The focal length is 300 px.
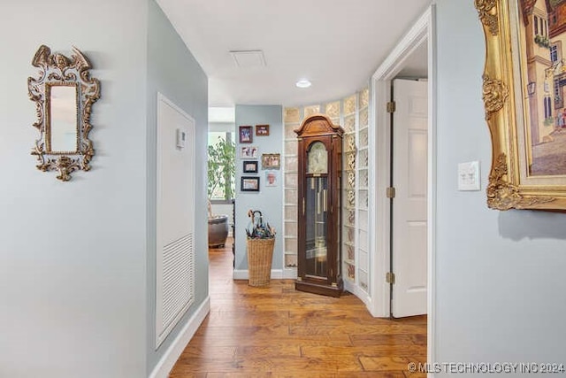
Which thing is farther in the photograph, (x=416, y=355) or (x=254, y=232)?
(x=254, y=232)

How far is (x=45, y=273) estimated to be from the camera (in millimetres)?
1650

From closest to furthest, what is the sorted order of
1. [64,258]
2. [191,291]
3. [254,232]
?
[64,258], [191,291], [254,232]

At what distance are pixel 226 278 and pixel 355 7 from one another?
335cm

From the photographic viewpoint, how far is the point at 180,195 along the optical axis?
2.18 meters

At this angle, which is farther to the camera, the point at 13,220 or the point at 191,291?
the point at 191,291

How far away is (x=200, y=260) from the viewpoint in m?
2.70

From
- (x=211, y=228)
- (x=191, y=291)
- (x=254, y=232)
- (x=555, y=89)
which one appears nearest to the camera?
(x=555, y=89)

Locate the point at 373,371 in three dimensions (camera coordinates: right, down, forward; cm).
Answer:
(59, 118, 197)

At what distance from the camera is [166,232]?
6.32ft

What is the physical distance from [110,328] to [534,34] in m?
2.24

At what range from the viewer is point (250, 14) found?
1.90 m

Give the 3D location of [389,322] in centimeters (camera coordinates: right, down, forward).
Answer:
(94, 118, 269)

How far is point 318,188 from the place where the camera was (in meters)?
3.54

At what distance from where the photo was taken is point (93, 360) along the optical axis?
1639 millimetres

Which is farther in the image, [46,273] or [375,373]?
[375,373]

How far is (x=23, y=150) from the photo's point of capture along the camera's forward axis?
1.65 meters

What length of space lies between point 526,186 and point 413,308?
6.98 ft

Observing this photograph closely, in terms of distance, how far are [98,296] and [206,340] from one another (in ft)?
3.33

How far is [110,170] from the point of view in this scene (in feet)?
5.37

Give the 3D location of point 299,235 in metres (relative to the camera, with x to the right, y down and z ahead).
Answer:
(0.20, 0.55, 3.63)

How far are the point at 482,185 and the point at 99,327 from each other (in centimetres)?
204

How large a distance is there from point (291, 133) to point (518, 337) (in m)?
3.23
